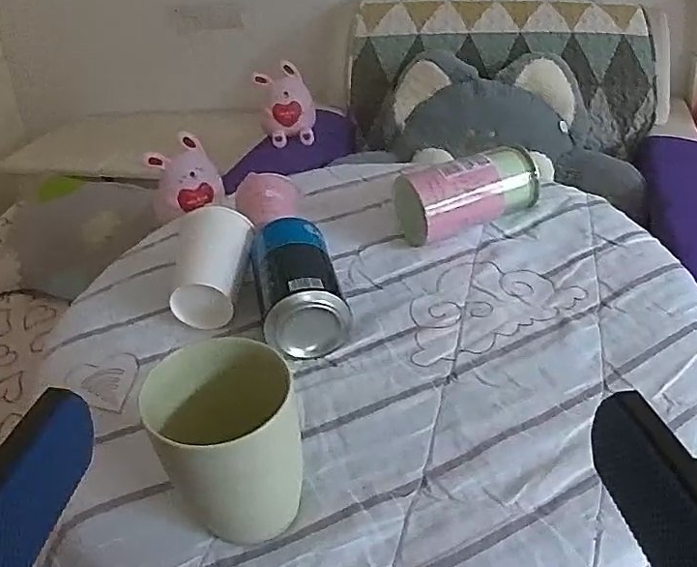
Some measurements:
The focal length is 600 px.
Of point 265,44 and point 534,296, the camera is farther from point 265,44.
The Euclidean distance from point 585,552 to point 486,527 measures 5.6 cm.
Given point 291,87 and point 486,527, the farther one from the lens is point 291,87.
In the real scene, point 291,87 and point 287,96 are separated by 1.9 cm, point to point.
